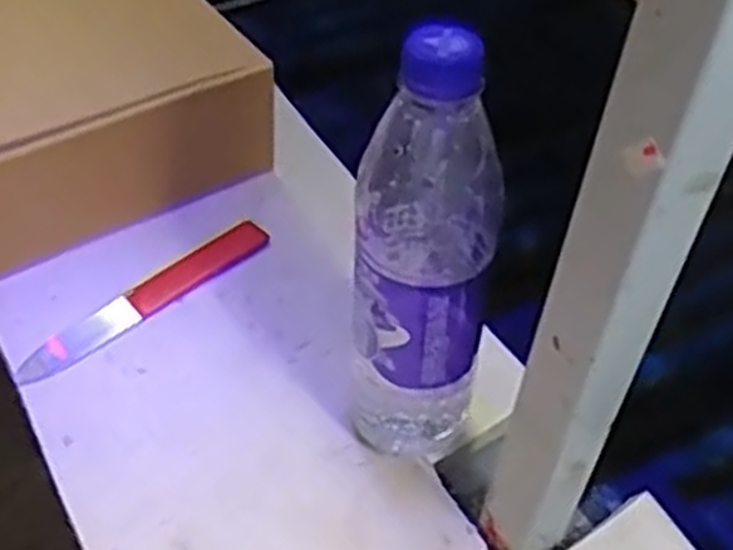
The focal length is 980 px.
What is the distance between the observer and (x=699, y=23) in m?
0.257

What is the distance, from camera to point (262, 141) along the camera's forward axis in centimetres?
62.9

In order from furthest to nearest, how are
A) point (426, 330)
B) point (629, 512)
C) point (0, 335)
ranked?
1. point (0, 335)
2. point (629, 512)
3. point (426, 330)

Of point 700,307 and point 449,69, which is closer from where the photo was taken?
point 449,69

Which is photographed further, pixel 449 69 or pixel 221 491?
pixel 221 491

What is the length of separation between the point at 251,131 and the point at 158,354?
0.157m

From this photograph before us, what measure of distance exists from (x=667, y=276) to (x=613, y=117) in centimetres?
6.6

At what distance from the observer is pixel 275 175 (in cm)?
64.7

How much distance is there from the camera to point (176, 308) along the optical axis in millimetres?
569

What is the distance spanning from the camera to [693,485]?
0.594 m

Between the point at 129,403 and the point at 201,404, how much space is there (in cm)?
3.8

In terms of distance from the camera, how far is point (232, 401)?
1.731 feet

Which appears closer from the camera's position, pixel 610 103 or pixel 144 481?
pixel 610 103

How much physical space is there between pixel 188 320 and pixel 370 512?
16.1cm

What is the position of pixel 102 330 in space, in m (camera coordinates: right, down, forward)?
(-0.150, 0.032, 0.555)

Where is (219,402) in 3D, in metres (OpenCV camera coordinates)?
(-0.080, 0.069, 0.527)

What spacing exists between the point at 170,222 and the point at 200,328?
85 mm

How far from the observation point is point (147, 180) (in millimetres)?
595

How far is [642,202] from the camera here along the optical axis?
0.981 feet

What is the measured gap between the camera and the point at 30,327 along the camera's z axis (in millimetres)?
554

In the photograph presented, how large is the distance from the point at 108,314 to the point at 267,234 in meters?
0.111

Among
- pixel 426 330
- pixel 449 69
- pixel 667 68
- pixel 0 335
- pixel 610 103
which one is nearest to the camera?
pixel 667 68

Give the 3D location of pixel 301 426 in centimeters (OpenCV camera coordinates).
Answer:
(-3.4, 8.0, 51.6)
